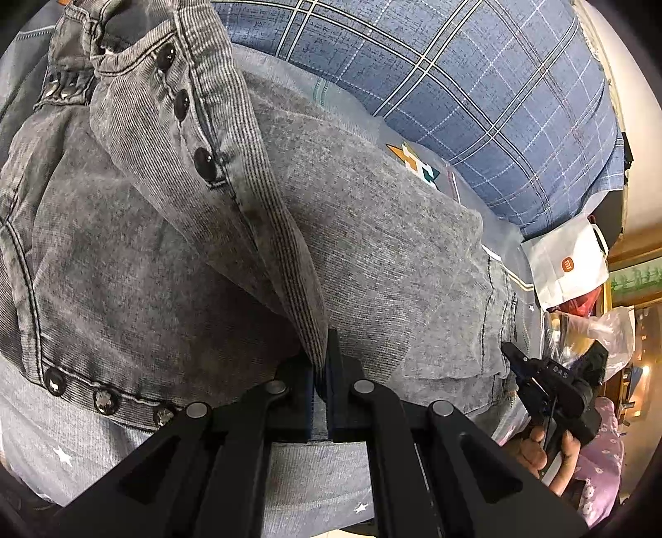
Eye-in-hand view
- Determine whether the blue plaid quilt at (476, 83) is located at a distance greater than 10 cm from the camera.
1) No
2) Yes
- 2
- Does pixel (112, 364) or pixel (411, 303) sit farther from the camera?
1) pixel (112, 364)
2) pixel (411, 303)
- 2
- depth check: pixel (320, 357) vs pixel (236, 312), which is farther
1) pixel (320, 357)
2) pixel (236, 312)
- 2
